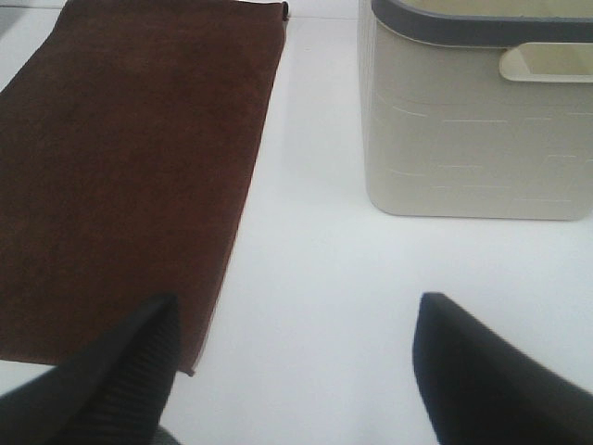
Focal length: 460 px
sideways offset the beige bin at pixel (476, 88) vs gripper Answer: Right: 12.5 centimeters.
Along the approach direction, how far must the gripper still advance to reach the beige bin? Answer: 21.5 centimeters.
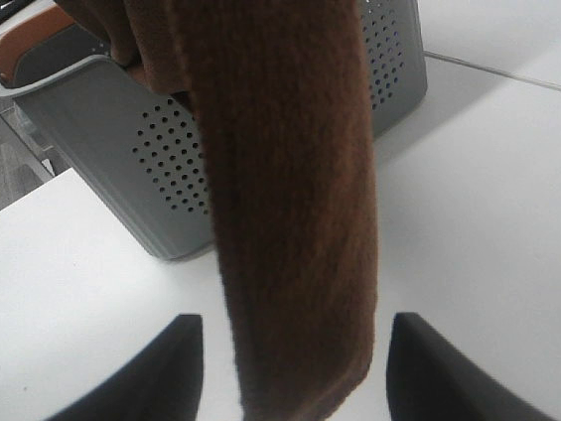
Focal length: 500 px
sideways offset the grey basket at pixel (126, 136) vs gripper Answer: Left: 11.8 centimeters.
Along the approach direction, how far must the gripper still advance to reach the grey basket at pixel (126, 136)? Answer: 26.4 centimeters.
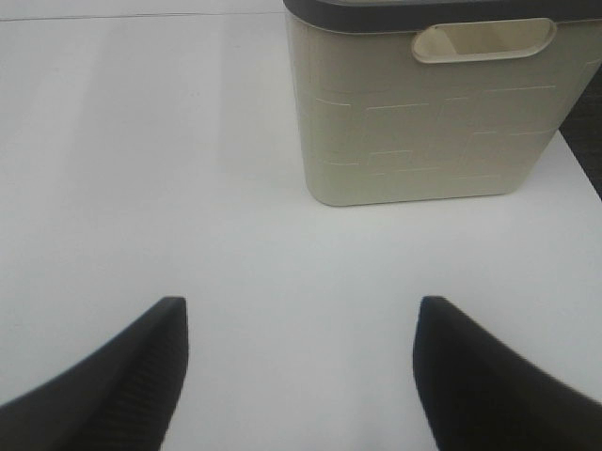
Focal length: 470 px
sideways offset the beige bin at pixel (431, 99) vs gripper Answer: Right: 9.9 centimeters.
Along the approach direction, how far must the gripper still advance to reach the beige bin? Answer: 24.3 centimeters.
